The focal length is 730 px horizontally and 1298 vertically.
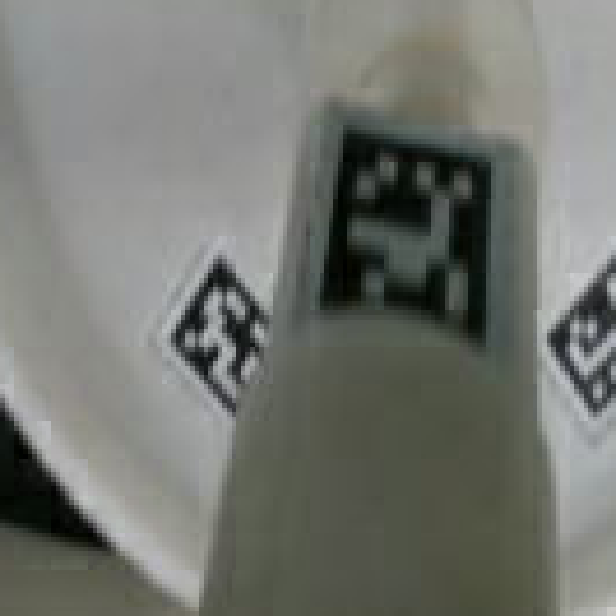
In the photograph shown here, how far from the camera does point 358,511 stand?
0.236 feet

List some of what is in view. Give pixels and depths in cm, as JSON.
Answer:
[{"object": "disc", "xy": [53, 192], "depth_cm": 16.4}, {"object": "post", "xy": [400, 423], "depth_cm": 7.6}]

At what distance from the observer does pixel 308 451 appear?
77 mm

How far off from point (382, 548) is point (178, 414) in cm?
11.8

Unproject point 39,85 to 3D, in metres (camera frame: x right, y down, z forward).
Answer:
(-0.053, -0.025, 0.156)

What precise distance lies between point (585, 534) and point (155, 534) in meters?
0.110

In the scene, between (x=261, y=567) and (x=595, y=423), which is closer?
(x=261, y=567)

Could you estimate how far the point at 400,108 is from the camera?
11.2 cm

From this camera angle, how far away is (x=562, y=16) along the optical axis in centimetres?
14.0

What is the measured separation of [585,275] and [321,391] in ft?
0.333

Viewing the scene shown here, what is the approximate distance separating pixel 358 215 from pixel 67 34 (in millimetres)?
83

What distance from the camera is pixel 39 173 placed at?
162 millimetres

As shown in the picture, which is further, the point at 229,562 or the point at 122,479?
the point at 122,479

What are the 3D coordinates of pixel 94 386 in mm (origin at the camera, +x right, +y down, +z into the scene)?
(-49, 10, 177)

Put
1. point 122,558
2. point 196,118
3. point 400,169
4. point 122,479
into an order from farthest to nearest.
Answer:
point 122,558
point 122,479
point 196,118
point 400,169

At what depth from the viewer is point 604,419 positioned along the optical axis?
0.174m

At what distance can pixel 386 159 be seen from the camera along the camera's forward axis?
9.7 cm

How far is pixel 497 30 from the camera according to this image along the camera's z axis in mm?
115
